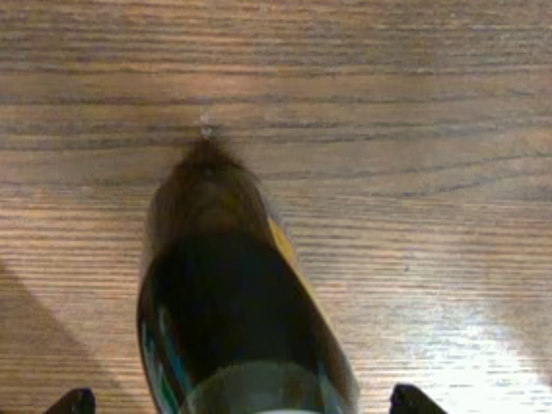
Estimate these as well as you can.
whether pixel <327, 372> is farther from the viewer than pixel <461, 78>
Write 1 for yes and 0 for no. 0
How far do you reckon pixel <362, 311> is from pixel <238, 170>? ~5.8 cm
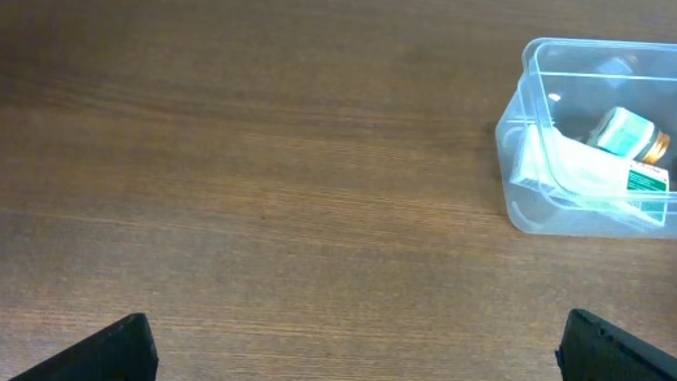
How far do you reckon pixel <127, 288> is from pixel <266, 333>? ~10.8 cm
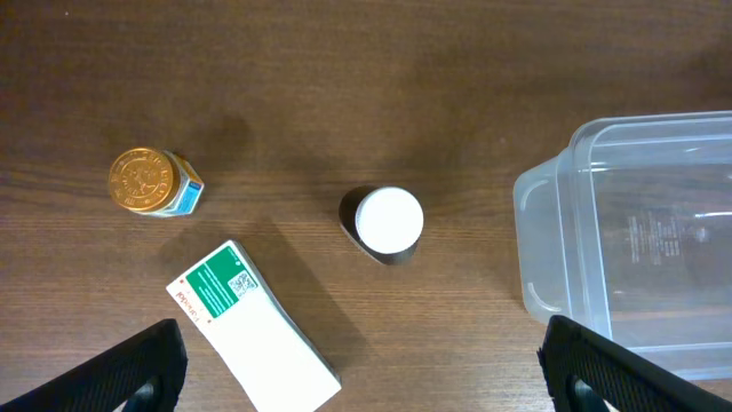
How far do you reckon pixel <240, 220> is from pixel <399, 293>? ~12.8 cm
